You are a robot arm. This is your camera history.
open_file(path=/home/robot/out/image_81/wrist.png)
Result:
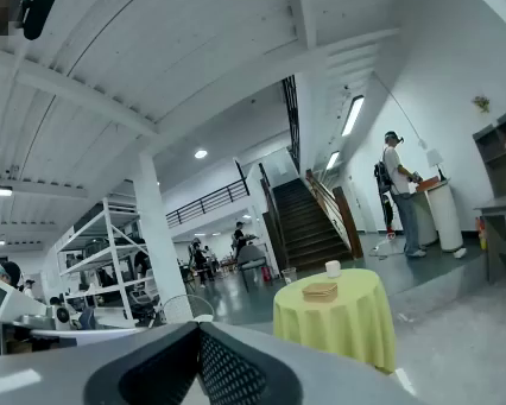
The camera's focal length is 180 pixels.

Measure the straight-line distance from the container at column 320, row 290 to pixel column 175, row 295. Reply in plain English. It comes to 1.67 metres.
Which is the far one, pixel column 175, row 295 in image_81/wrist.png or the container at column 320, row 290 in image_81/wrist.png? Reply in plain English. The more distant is pixel column 175, row 295 in image_81/wrist.png.
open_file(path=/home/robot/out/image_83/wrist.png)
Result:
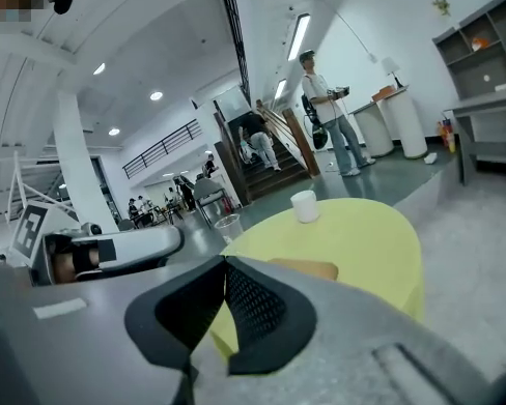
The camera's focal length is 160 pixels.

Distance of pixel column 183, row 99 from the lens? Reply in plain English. I'd say 5.98 metres.
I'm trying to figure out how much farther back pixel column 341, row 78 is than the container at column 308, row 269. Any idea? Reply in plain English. It's 1.87 metres farther away.
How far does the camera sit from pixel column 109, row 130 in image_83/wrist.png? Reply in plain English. About 4.98 metres.
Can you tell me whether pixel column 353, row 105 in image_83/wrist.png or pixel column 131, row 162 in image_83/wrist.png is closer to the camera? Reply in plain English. Pixel column 353, row 105 in image_83/wrist.png is closer to the camera.
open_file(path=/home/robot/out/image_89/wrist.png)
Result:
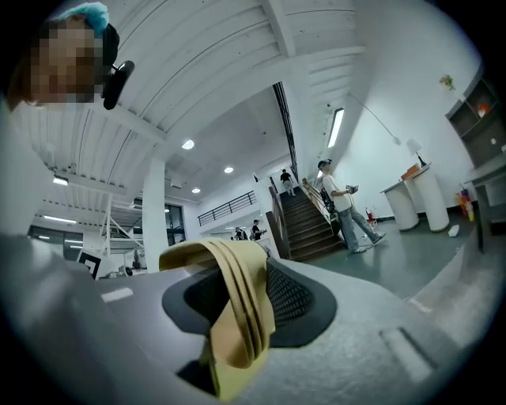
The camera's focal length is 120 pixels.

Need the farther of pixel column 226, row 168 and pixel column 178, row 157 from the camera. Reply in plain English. Farther: pixel column 226, row 168
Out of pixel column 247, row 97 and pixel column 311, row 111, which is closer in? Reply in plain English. Closer: pixel column 247, row 97
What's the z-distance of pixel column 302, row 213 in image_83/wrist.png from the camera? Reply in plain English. I'd say 0.54 metres.
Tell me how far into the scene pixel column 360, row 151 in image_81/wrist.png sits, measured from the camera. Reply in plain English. Pixel column 360, row 151 in image_81/wrist.png sits about 4.28 metres away.
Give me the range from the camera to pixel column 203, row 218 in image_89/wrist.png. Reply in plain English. It's roughly 8.11 metres from the lens.
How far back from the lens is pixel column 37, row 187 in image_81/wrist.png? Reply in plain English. 1.50 metres.
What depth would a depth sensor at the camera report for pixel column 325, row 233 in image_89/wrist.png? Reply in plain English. About 2.50 metres from the camera.
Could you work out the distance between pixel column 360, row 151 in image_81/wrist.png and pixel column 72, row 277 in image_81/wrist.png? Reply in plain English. Approximately 9.08 metres.
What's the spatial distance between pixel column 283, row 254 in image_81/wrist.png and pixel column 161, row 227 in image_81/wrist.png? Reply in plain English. It comes to 2.29 metres.
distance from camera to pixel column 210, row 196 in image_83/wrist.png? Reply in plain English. 2.58 metres, roughly.
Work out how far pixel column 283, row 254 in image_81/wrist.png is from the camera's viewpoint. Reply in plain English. Looks like 3.33 metres.
